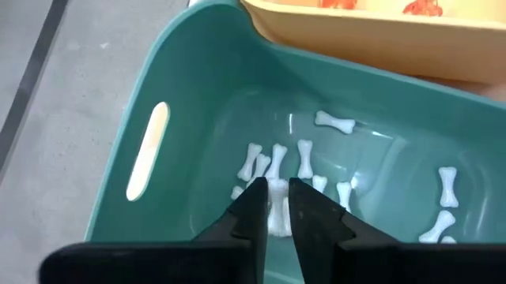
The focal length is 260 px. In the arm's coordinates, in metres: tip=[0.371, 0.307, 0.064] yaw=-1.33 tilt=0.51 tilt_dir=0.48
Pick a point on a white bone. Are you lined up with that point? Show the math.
White bone: pixel (276, 193)
Spot straight below the gripper: (283, 186)
Gap right in the picture ~ -0.004 m
Gap up in the picture ~ -0.005 m
Picture right, in the arm's axes = (cos(yaw), sin(yaw)) = (cos(-1.33), sin(-1.33)) = (0.238, -0.971)
Picture up, in the arm's axes = (-sin(yaw), cos(yaw)) = (0.971, 0.238)
Move = gap right * picture right + gap up * picture up = -0.004 * (0.238, -0.971) + (-0.005) * (0.971, 0.238) = (-0.006, 0.003) m
Target = tip + move = (0.371, 0.307) + (-0.006, 0.003) = (0.365, 0.310) m
Length of the move = sqrt((-0.006)**2 + 0.003**2) = 0.007 m
Lined up (within 0.02 m)? 0.007 < 0.02, so yes
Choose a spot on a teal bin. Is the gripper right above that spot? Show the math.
Teal bin: pixel (198, 94)
Spot straight below the gripper: (283, 186)
Gap right in the picture ~ -0.043 m
Gap up in the picture ~ 0.050 m
Picture right, in the arm's axes = (cos(yaw), sin(yaw)) = (cos(-1.33), sin(-1.33)) = (0.238, -0.971)
Picture up, in the arm's axes = (-sin(yaw), cos(yaw)) = (0.971, 0.238)
Move = gap right * picture right + gap up * picture up = -0.043 * (0.238, -0.971) + 0.050 * (0.971, 0.238) = (0.038, 0.054) m
Target = tip + move = (0.371, 0.307) + (0.038, 0.054) = (0.409, 0.361) m
Length of the move = sqrt(0.038**2 + 0.054**2) = 0.066 m
Lined up (within 0.02 m)? 0.066 >= 0.02, so no
